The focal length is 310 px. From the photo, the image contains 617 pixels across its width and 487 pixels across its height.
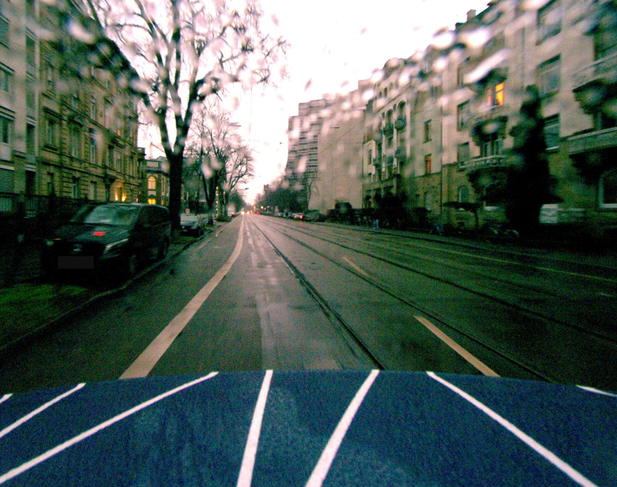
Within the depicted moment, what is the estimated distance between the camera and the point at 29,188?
17838 millimetres

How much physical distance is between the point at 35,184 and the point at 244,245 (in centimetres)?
1523

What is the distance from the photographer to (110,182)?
1132 inches

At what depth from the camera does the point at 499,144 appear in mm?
24341

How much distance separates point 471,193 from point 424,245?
45.4ft

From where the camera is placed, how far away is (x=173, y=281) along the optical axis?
24.8 feet

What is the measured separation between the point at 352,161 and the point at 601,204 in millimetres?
40236

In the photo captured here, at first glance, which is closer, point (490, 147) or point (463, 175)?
point (490, 147)

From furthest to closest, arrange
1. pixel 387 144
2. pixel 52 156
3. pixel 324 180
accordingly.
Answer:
pixel 324 180
pixel 387 144
pixel 52 156

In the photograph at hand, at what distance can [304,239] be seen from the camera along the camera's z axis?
723 inches

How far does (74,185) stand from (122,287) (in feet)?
72.7

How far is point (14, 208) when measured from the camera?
9341 mm

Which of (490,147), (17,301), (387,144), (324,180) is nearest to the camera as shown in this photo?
(17,301)

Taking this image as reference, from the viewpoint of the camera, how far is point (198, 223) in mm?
19038

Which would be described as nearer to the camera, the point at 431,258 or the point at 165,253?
the point at 165,253

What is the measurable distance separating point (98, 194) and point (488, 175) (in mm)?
32686

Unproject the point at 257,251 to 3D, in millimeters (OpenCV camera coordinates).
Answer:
(-2124, 318, 12668)

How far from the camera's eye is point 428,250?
1412 centimetres

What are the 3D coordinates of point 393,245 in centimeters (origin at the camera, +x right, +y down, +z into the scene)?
(408, 1, 1618)

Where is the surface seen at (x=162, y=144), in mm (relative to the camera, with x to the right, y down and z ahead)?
(-6753, -4547, 13386)

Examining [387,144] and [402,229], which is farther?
[387,144]

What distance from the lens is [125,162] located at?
1274 inches

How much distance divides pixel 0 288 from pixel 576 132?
85.2 ft
